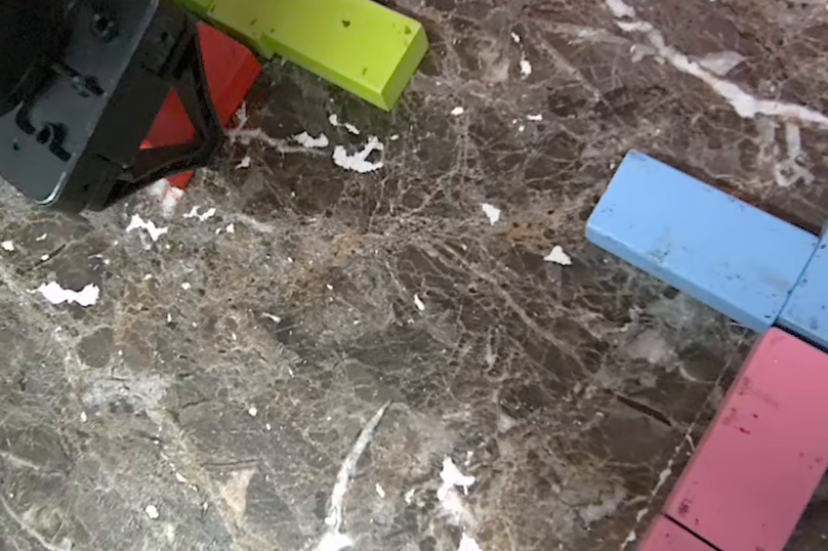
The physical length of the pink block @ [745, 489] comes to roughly 5.9 cm.
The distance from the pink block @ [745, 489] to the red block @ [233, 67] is 22.8 cm.
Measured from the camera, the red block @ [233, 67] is 28.3 cm away.
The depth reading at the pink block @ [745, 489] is 19.5 cm.
